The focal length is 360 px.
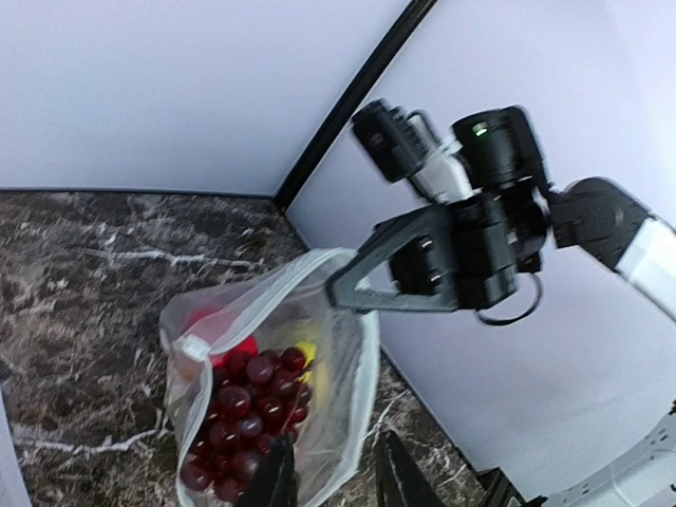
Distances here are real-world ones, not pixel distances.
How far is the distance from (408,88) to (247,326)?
23.34 inches

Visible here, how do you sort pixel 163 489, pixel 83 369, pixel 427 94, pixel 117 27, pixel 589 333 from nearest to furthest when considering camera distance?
pixel 163 489, pixel 83 369, pixel 117 27, pixel 589 333, pixel 427 94

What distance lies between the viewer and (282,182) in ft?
2.593

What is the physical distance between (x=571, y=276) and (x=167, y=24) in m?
0.683

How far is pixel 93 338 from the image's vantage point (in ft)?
1.086

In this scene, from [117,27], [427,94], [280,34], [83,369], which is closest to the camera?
[83,369]

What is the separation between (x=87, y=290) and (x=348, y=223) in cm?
49.7

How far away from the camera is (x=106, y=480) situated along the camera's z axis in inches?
9.44

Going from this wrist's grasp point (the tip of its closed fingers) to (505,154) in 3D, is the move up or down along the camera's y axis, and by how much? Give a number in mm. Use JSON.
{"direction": "up", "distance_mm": 131}

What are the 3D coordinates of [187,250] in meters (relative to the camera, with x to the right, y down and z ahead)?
(-0.211, -0.006, 0.513)

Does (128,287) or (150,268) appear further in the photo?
(150,268)

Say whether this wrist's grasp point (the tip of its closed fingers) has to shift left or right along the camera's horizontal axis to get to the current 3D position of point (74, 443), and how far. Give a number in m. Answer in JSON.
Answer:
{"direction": "left", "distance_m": 0.236}

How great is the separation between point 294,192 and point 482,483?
703mm

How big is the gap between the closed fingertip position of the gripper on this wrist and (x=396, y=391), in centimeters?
50.3

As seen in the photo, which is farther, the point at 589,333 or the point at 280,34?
the point at 280,34

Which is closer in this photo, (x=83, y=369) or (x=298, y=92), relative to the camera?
(x=83, y=369)

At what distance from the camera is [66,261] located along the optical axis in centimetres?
36.9

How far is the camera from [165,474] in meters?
0.278

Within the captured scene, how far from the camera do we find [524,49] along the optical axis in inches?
19.15

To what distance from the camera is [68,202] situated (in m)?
0.427

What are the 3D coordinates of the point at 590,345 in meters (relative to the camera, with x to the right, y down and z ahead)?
(0.406, 0.141, 0.449)

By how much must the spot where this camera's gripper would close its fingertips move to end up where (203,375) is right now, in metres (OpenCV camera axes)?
(-0.074, 0.015, 0.099)

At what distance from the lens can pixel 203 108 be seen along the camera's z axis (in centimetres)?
52.8

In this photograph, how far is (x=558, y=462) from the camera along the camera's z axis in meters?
0.474

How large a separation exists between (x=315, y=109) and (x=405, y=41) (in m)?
0.230

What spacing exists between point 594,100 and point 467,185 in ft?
1.410

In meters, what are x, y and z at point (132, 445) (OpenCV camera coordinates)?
(-0.188, 0.182, 0.280)
